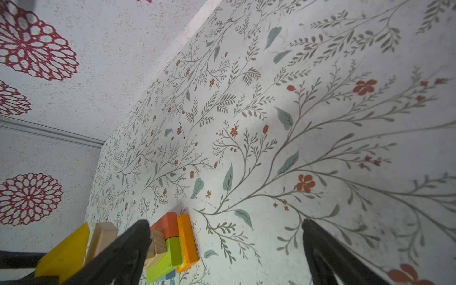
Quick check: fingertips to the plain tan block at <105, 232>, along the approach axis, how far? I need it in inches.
1.7 inches
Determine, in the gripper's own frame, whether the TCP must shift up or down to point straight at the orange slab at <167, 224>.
Down
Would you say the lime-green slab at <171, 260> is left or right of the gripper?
Left
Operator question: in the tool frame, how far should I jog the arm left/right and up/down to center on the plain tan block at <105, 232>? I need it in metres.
Left 0.120 metres, down 0.063 metres
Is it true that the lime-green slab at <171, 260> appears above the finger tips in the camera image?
No
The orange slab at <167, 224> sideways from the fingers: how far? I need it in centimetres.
Left 7.7 centimetres
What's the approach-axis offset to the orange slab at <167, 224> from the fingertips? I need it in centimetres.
8.1 centimetres
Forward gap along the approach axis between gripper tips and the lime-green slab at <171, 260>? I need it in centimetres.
4.7 centimetres
